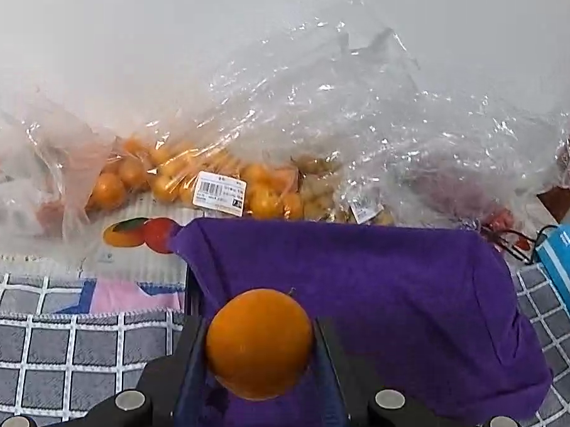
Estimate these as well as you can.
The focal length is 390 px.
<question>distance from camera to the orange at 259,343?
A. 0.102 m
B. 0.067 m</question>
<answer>A.</answer>
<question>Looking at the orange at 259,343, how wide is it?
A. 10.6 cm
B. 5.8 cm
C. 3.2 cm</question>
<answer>C.</answer>
